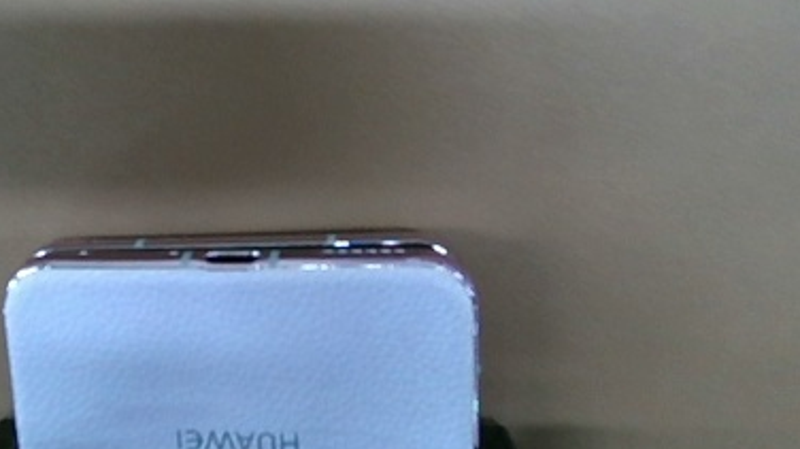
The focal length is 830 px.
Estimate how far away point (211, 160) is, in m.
0.132
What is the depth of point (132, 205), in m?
0.134
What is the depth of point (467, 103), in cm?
12.9
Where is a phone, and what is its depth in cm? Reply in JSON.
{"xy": [247, 407], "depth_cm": 12.8}
